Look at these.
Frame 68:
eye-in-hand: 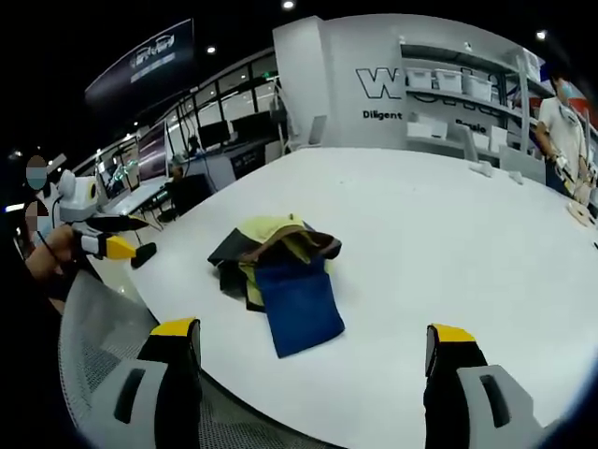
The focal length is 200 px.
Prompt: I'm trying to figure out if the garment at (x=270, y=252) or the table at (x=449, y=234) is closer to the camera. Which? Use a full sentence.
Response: Comparing the garment at (x=270, y=252) with the table at (x=449, y=234), the nearer to the camera is the garment.

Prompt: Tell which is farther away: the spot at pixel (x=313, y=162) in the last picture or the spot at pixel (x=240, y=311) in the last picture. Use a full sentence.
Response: Of the spot at pixel (x=313, y=162) in the last picture and the spot at pixel (x=240, y=311) in the last picture, the more remote from the camera is the spot at pixel (x=313, y=162) in the last picture.

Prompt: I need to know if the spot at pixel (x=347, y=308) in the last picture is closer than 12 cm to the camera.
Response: No.

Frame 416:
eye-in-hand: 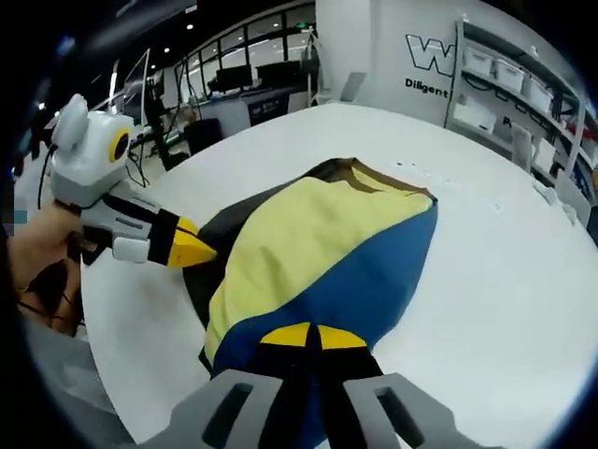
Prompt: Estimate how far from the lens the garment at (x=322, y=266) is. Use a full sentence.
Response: From the lens, the garment at (x=322, y=266) is about 14.3 cm away.

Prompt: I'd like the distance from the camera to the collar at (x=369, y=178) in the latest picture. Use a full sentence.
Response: The collar at (x=369, y=178) in the latest picture is at a depth of 29.2 cm.

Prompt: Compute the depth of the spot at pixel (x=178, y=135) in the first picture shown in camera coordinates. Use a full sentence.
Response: The distance between the lens and the spot at pixel (x=178, y=135) in the first picture shown is 419.4 cm.

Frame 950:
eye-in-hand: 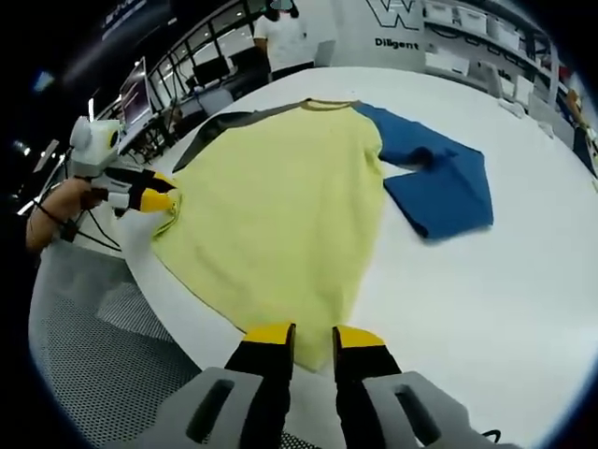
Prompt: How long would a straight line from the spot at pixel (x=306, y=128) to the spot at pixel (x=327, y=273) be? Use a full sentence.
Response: The distance from the spot at pixel (x=306, y=128) to the spot at pixel (x=327, y=273) is 26.1 cm.

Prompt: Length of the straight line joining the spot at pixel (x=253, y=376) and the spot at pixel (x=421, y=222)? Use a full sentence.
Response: The distance separating the spot at pixel (x=253, y=376) and the spot at pixel (x=421, y=222) is roughly 16.6 cm.

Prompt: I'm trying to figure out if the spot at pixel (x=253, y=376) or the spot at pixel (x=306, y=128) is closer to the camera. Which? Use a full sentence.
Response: Comparing the spot at pixel (x=253, y=376) with the spot at pixel (x=306, y=128), the nearer to the camera is the spot at pixel (x=253, y=376).

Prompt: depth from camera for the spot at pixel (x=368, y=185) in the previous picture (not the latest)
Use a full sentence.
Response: The depth of the spot at pixel (x=368, y=185) in the previous picture (not the latest) is 28.0 cm.

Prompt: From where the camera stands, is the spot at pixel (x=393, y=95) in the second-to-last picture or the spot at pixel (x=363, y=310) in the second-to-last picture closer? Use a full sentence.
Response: In the comparison between the spot at pixel (x=393, y=95) in the second-to-last picture and the spot at pixel (x=363, y=310) in the second-to-last picture, the closer to the camera is the spot at pixel (x=363, y=310) in the second-to-last picture.

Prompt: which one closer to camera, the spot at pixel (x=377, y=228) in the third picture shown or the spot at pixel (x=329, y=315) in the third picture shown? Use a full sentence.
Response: Of the spot at pixel (x=329, y=315) in the third picture shown and the spot at pixel (x=377, y=228) in the third picture shown, the one nearer the lens is the spot at pixel (x=329, y=315) in the third picture shown.

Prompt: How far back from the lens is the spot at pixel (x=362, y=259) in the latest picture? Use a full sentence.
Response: The depth at the spot at pixel (x=362, y=259) in the latest picture is 15.0 cm.

